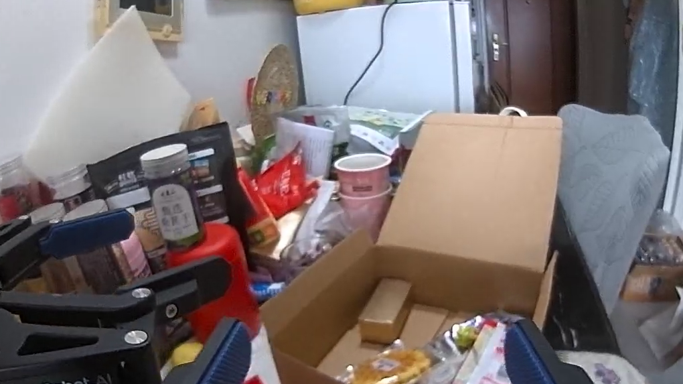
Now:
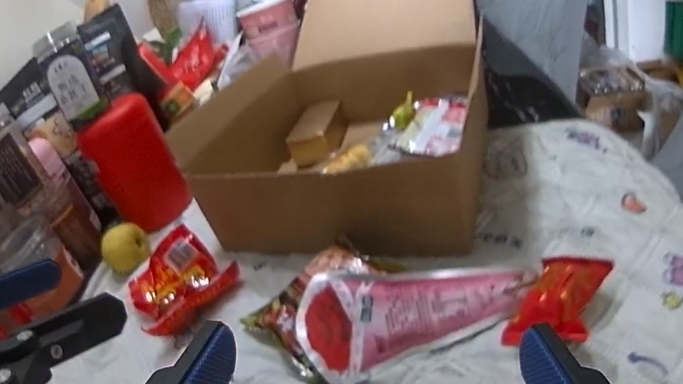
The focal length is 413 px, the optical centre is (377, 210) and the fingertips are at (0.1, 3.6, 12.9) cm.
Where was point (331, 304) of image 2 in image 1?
out of view
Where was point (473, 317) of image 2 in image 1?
out of view
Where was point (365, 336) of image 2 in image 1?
out of view
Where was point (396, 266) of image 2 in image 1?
out of view
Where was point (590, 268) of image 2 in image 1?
out of view
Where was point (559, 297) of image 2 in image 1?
out of view
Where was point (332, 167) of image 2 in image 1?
[396, 376]
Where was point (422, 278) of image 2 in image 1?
out of view
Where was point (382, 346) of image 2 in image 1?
out of view
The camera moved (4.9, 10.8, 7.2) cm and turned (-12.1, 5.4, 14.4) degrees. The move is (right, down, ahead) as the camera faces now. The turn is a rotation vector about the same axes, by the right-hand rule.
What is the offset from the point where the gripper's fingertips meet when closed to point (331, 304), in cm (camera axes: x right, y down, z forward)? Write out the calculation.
Match in image 1: out of view, so can't triangulate
Depth by eye ≈ 24.8 cm
Right of the camera ≈ -2.8 cm
Down from the camera ≈ 5.8 cm
From the fingertips = (right, down, depth) − fingertips = (-2.8, 5.8, 24.8) − (0.1, 3.6, 12.9) = (-2.9, 2.2, 11.9) cm
Between the fingers? no
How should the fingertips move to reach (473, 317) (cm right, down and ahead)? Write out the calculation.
Match in image 1: out of view, so can't triangulate
Depth by eye ≈ 24.1 cm
Right of the camera ≈ 5.8 cm
Down from the camera ≈ 6.5 cm
From the fingertips = (right, down, depth) − fingertips = (5.8, 6.5, 24.1) − (0.1, 3.6, 12.9) = (5.7, 2.9, 11.2) cm
Between the fingers? no
